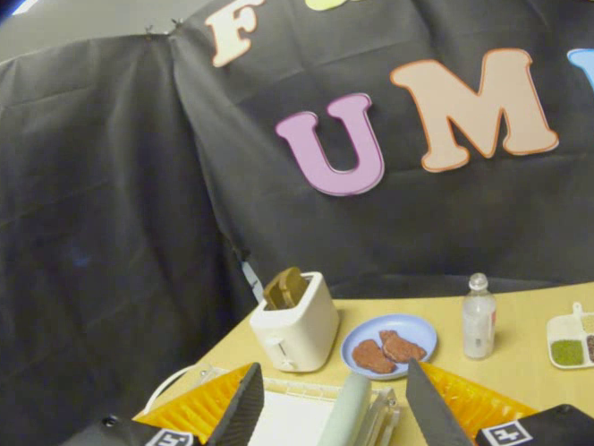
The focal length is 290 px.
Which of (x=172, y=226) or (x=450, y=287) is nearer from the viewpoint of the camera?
(x=450, y=287)

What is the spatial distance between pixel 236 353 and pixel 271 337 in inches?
9.51

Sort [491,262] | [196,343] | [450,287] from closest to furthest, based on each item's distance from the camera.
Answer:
[491,262], [450,287], [196,343]

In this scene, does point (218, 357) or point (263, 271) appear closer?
point (218, 357)

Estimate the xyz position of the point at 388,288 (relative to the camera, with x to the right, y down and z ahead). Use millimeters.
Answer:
(300, 247, 910)

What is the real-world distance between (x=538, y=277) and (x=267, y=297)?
0.732 m

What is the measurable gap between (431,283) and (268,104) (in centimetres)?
84.1

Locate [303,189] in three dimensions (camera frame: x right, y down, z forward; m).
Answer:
(0.020, -0.125, 0.947)

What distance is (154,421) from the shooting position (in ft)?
0.251

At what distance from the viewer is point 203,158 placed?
109.0 centimetres

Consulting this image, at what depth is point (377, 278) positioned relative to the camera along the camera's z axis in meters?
0.920

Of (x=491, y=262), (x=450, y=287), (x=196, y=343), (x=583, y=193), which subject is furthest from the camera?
(x=196, y=343)

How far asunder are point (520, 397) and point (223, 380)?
0.476 metres

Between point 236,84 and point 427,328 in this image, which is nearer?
point 427,328

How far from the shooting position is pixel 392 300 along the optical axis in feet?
2.417

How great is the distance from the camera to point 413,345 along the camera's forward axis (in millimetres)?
512

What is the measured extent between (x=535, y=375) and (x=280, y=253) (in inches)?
36.55

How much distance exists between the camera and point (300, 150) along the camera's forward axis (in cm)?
90.2

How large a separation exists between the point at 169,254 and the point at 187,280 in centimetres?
12.4

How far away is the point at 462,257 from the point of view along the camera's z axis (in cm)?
73.0

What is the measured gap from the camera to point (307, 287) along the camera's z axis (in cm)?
69.2

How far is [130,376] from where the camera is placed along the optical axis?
0.696 m

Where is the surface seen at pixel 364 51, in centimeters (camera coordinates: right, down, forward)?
(16.2, -55.4, 66.9)
